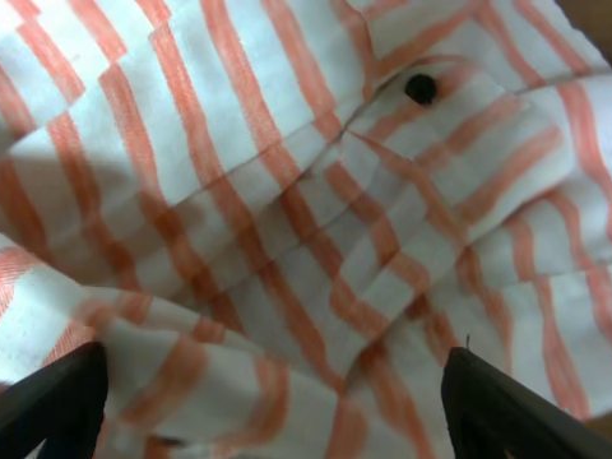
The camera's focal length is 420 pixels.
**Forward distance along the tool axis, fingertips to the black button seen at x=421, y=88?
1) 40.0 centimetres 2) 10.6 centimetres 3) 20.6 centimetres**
2

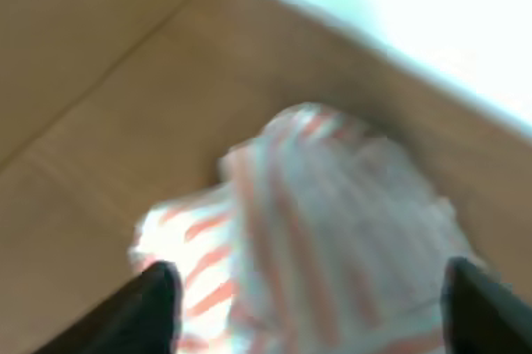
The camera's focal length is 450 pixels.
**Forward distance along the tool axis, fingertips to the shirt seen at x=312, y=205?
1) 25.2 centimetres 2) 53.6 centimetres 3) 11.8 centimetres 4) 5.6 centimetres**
1

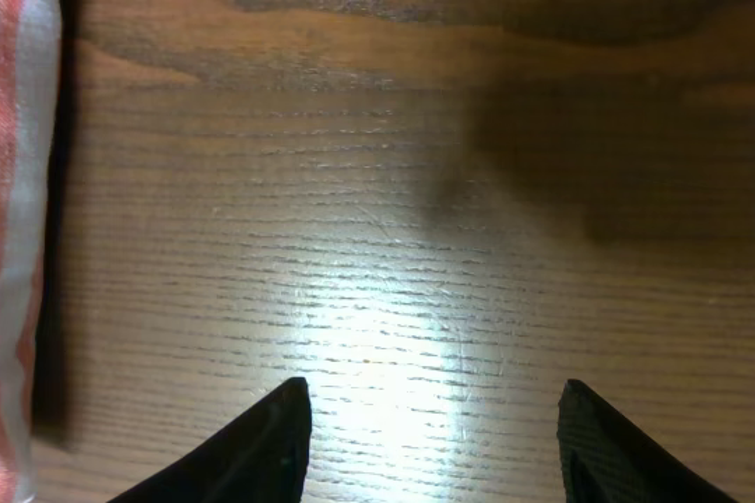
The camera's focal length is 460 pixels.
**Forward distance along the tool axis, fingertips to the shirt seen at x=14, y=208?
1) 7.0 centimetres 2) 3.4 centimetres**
1

